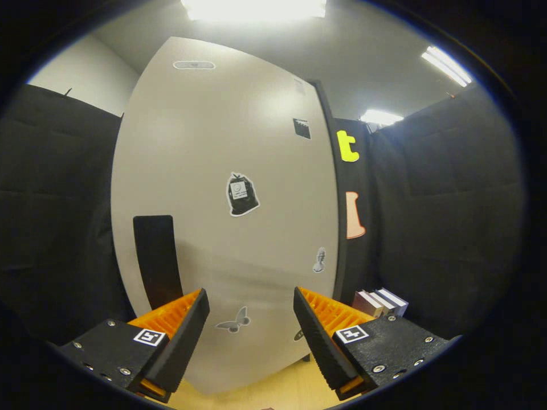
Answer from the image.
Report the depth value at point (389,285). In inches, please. 33.8
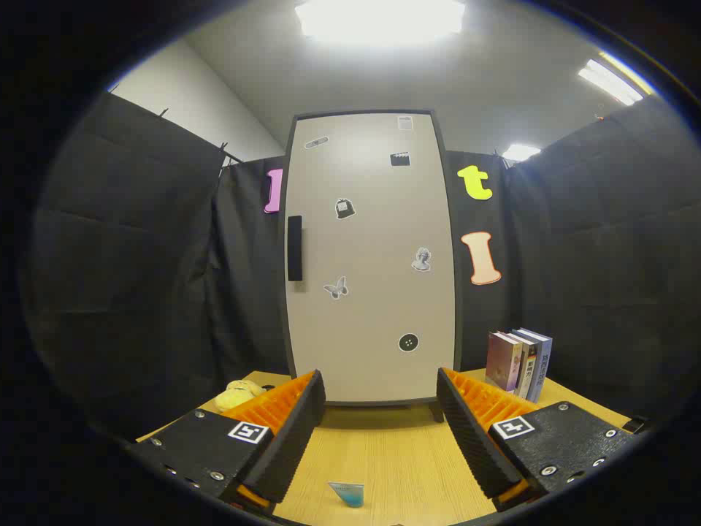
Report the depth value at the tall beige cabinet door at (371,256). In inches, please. 17.9
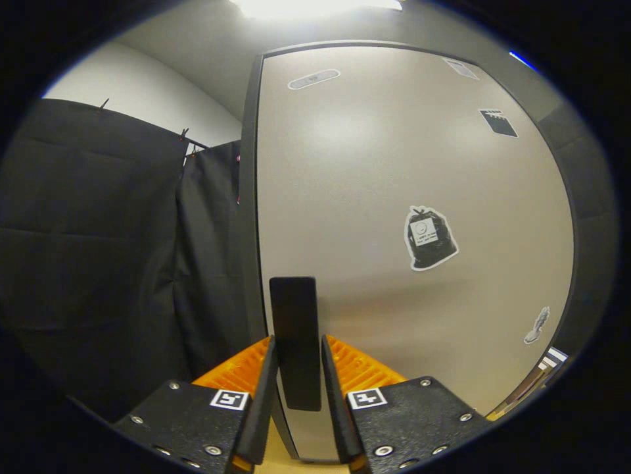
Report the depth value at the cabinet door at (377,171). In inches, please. 6.0
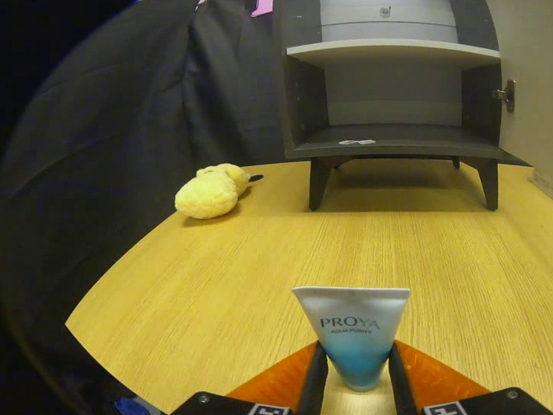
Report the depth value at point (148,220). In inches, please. 35.2
